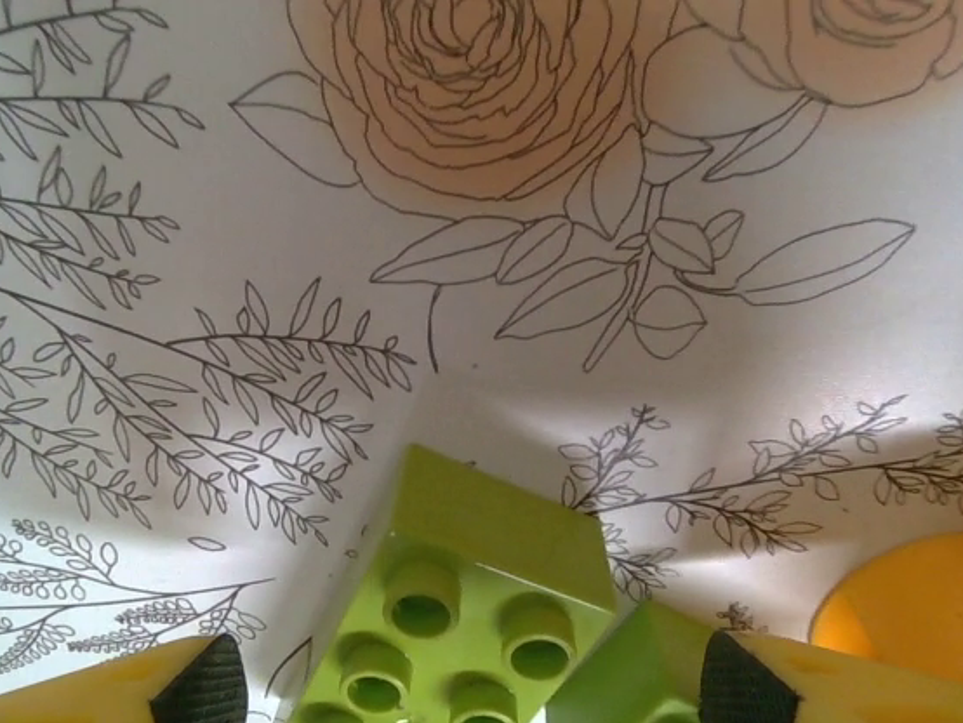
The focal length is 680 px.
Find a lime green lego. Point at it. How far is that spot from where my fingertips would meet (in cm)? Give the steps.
Where the fingertips would meet: pixel (472, 666), depth: about 9.4 cm
Lime green lego: pixel (482, 600), depth: about 8.5 cm
Ahead = object depth - fingertip depth = 8.5 - 9.4 = -0.9 cm
Right of the fingertips: about 0.1 cm
Down from the fingertips: about -1.1 cm
Total distance = sqrt(ahead^2 + right^2 + down^2) = sqrt((-0.9)^2 + 0.1^2 + (-1.1)^2) = 1.4 cm
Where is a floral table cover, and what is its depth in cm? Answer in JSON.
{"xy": [656, 259], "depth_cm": 8.2}
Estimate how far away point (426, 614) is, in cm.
8.6
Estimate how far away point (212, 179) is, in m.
0.080
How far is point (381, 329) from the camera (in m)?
0.089
